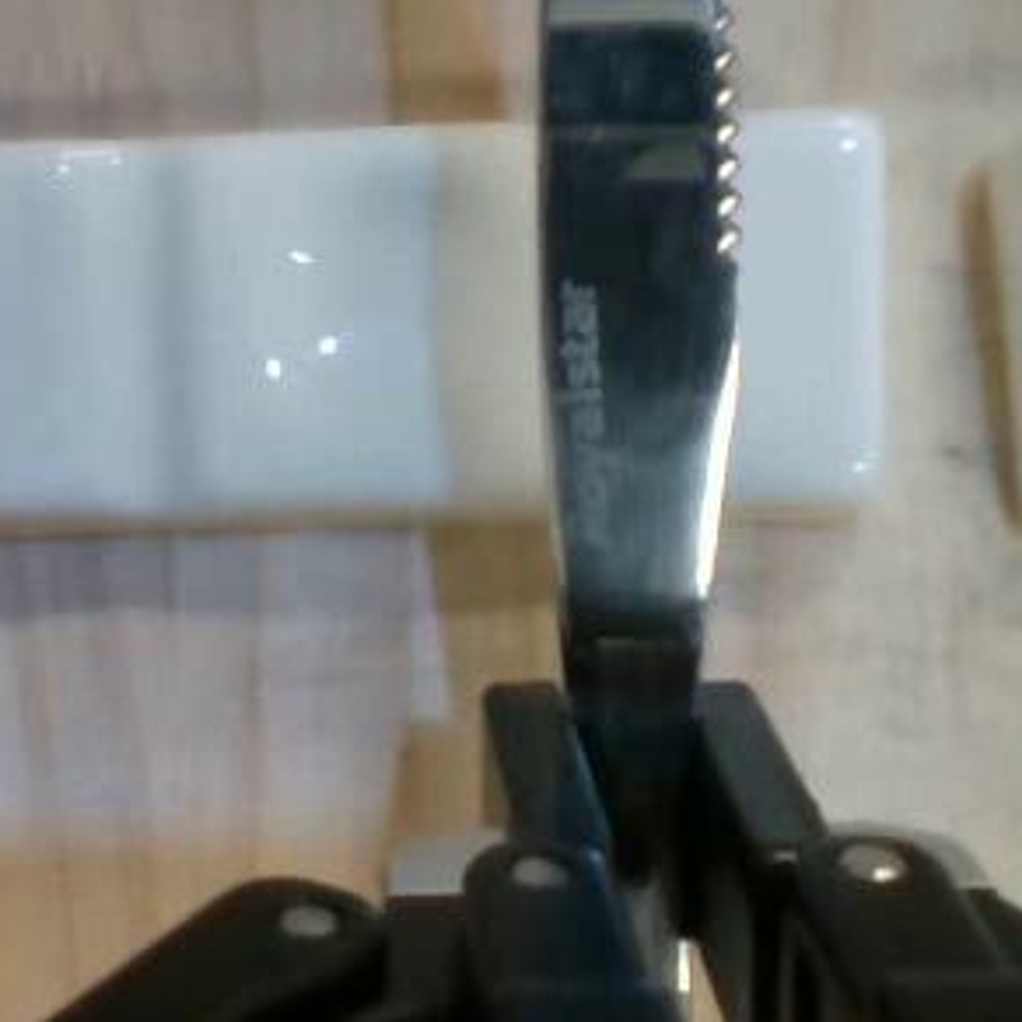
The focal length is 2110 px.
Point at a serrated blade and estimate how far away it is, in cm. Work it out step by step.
Pixel: (635, 166)
Endpoints: (539, 164), (728, 160)
Apparent span = √((728 − 539)² + (164 − 160)²) = 189 px
True span ≈ 1.5 cm
Depth = focal length × true span / apparent span = 2110 × 1.5 / 189 = 16.7 cm
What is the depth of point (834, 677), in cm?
24.2
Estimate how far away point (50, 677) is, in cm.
25.3
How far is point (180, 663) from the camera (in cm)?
25.2
